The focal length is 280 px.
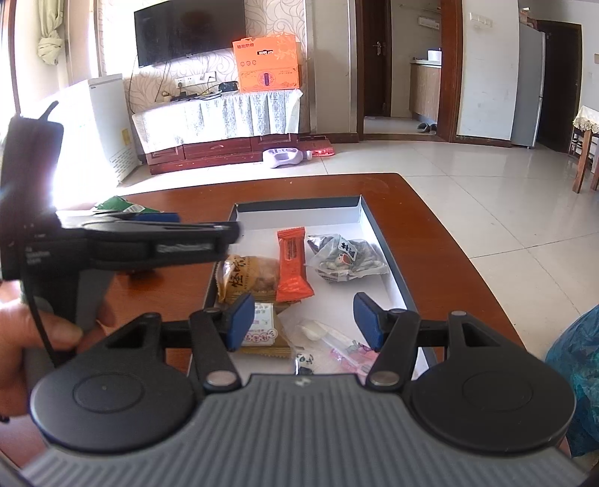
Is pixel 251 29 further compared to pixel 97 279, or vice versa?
pixel 251 29

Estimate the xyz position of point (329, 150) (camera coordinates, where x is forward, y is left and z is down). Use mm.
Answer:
(1930, -177, -562)

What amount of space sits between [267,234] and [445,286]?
22.8 cm

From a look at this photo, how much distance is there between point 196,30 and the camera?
1574mm

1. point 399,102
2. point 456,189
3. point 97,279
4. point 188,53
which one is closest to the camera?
point 97,279

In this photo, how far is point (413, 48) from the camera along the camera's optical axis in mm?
2760

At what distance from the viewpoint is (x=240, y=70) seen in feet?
5.072

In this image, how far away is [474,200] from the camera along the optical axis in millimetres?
1340

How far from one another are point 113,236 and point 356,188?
0.407 meters

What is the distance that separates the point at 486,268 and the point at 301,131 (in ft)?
5.721

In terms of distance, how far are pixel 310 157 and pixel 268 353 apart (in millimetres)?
1760

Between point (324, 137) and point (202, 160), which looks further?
point (324, 137)

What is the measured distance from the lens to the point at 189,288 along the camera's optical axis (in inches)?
11.39

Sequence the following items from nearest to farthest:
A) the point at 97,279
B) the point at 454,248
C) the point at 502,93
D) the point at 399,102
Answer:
the point at 97,279, the point at 454,248, the point at 502,93, the point at 399,102

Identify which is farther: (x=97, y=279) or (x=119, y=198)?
(x=119, y=198)

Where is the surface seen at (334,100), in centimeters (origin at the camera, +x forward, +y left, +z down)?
(203.8, -23.6, -102.8)

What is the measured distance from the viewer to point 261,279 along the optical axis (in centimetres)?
24.7

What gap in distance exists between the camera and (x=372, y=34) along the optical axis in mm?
2726

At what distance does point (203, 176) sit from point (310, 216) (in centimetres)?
157.9

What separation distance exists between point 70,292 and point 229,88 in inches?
84.11

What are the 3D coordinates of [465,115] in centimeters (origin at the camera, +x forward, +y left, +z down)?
(215.5, -153.2, -107.8)

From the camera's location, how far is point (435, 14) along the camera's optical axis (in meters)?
2.439

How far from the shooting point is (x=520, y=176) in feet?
5.473
